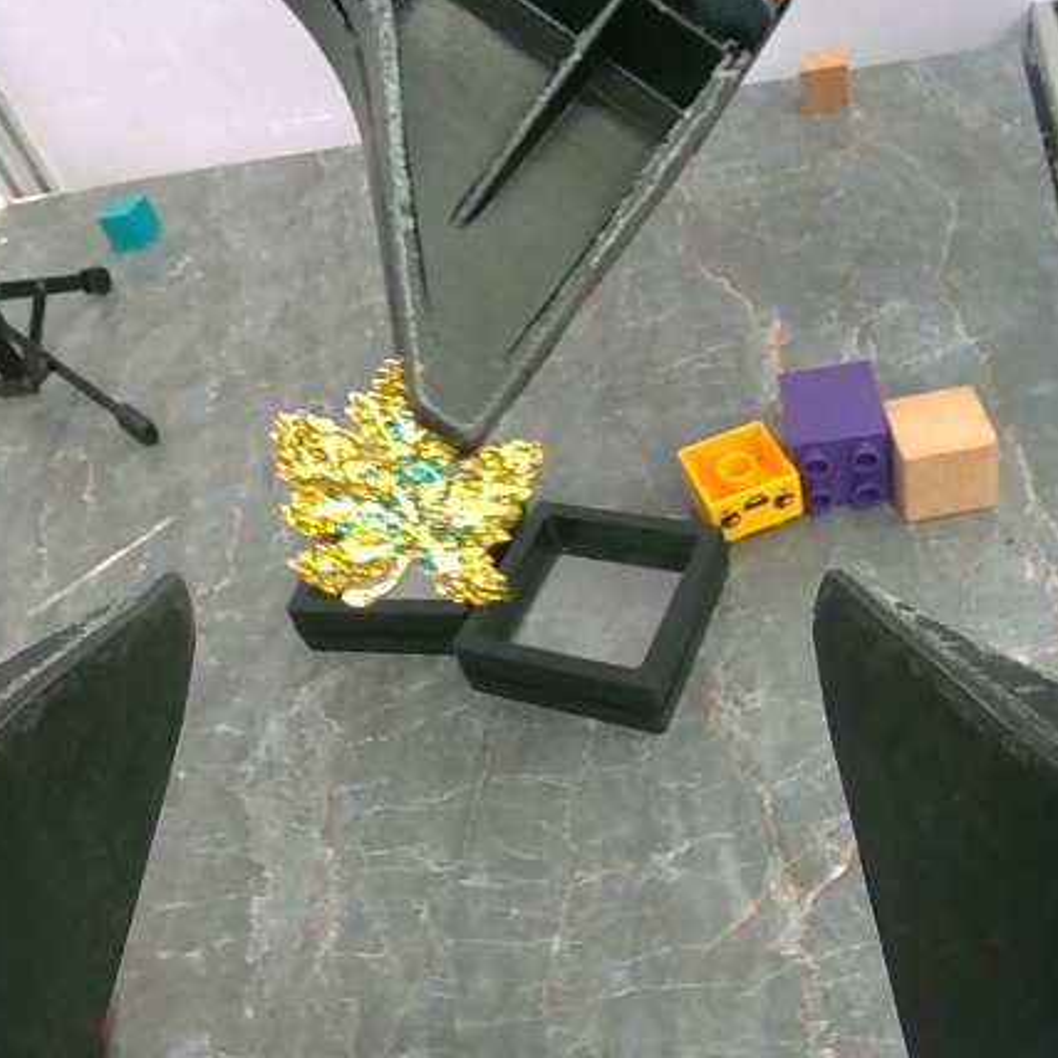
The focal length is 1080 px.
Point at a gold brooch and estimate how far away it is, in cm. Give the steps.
Position in the image: (405, 501)
Opposite edges: (289, 485), (534, 479)
Size in the image = sqrt((534 - 289)**2 + (485 - 479)**2) = 245 px
Real size ~ 3.9 cm
Distance from the camera = focal length * real size / size in the image = 1080 * 3.9 / 245 = 17.2 cm
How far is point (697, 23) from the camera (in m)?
0.180
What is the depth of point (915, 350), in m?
0.418
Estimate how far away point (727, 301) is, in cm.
47.6
